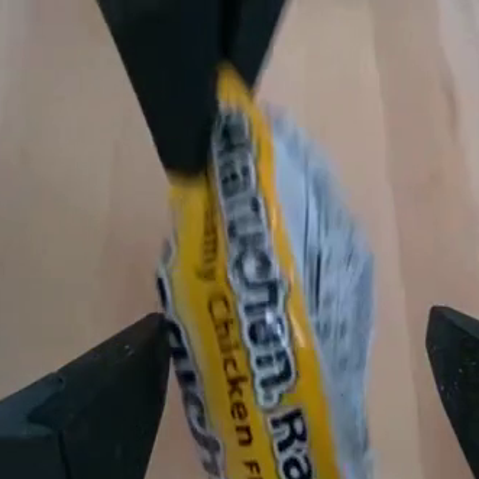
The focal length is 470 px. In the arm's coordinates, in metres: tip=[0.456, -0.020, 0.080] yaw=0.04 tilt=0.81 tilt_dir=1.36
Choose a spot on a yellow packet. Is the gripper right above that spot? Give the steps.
Yellow packet: at (258, 348)
Spot straight below the gripper: (294, 342)
Gap right in the image ≈ -0.012 m
Gap up in the image ≈ -0.006 m
Image right, in the arm's axes = (cos(yaw), sin(yaw)) = (cos(0.04), sin(0.04)) = (0.999, 0.040)
Image up, in the arm's axes = (-sin(yaw), cos(yaw)) = (-0.040, 0.999)
Move = gap right × image right + gap up × image up = -0.012 × (0.999, 0.040) + (-0.006) × (-0.040, 0.999) = (-0.012, -0.006) m
Target = tip + move = (0.456, -0.020) + (-0.012, -0.006) = (0.444, -0.026) m
Length of the move = √((-0.012)² + (-0.006)²) = 0.013 m
Lined up (within 0.02 m)? 0.013 < 0.02, so yes
